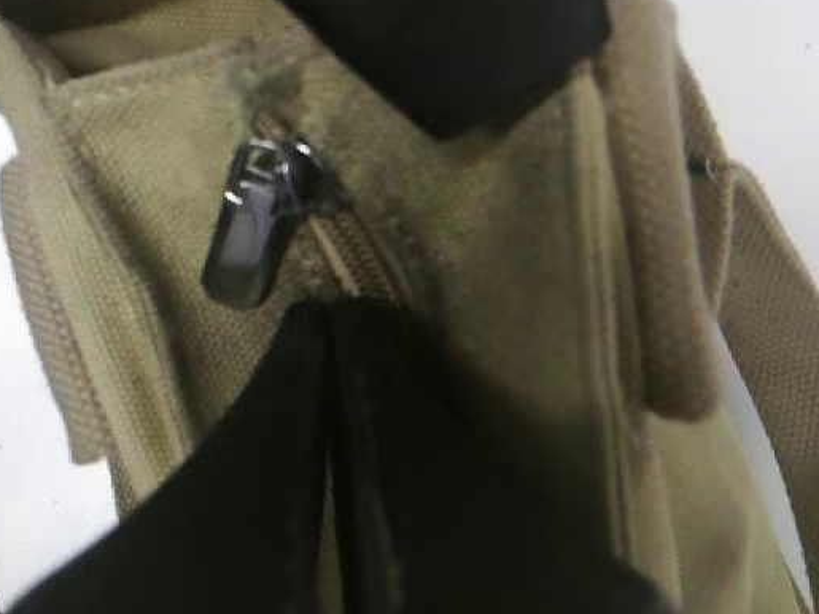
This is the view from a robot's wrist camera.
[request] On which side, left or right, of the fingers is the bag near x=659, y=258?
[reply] The bag near x=659, y=258? right.
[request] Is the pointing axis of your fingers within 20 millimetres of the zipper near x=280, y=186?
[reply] No
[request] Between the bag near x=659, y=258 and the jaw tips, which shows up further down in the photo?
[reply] The jaw tips are further down in the photo.
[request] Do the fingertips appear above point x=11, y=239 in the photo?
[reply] No.
